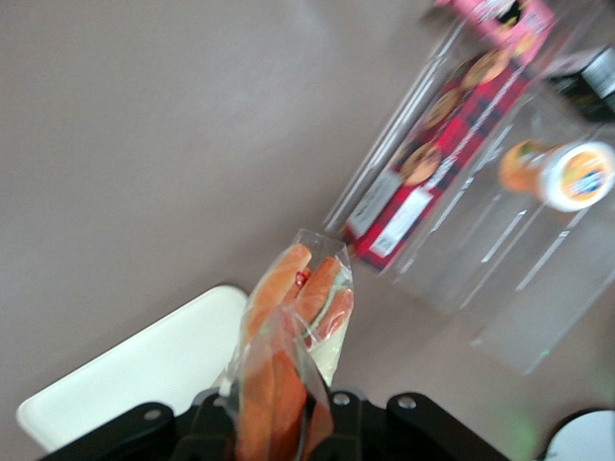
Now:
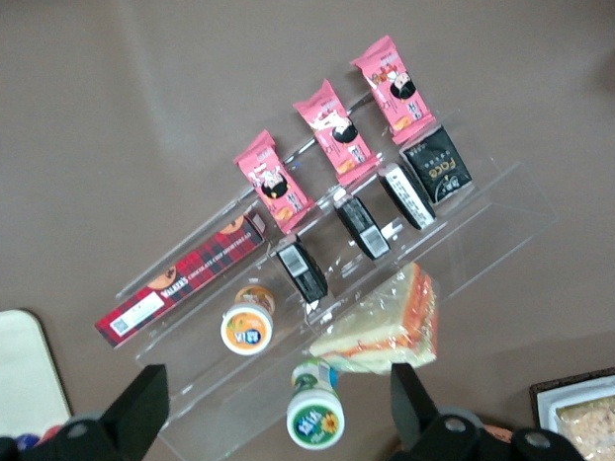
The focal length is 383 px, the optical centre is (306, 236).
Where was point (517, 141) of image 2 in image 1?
out of view
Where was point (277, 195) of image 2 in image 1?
[516, 21]
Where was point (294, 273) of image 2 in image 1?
[609, 89]
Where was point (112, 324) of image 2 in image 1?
[374, 245]
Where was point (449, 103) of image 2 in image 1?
out of view
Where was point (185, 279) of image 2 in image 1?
[452, 157]
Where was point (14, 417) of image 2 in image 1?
hidden
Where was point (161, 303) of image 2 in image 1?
[429, 198]
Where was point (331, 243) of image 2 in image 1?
hidden
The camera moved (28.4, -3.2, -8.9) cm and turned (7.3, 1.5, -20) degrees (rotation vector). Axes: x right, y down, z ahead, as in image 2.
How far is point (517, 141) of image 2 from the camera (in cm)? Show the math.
In image 1: out of view, so can't triangulate
Estimated depth ≈ 54.1 cm
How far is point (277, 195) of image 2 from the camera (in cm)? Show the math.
In image 1: (516, 21)
Lens distortion: small
With the camera's turn undone = (516, 21) rotated by (-7.3, -1.5, 20) degrees = (542, 159)
Shift in x = 542 - 277 = 265 px
Pixels from centre = 542 - 306 = 236 px
Depth = (focal length × move right - pixels from centre × move ahead) / shift = (383 × 28.4 - 236 × (-8.9)) / 265 = (10877.2 - (-2100.4)) / 265 = 12977.6 / 265 = 49.0 cm
